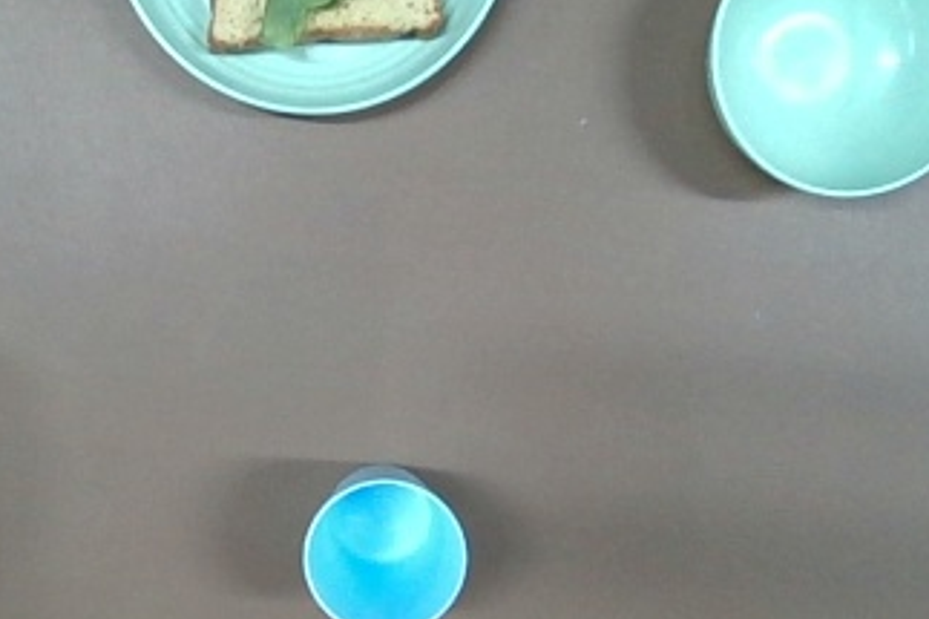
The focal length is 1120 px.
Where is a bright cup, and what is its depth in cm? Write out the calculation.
Position in the image: (386, 554)
Opposite edges: (327, 615), (441, 501)
Size in pixels = √((441 − 327)² + (615 − 501)²) = 161 px
Real size ≈ 8.4 cm
Depth = focal length × real size ÷ size in pixels = 1120 × 8.4 ÷ 161 = 58.4 cm
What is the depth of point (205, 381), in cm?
59.8
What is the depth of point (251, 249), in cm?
58.7
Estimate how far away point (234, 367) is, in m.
0.597
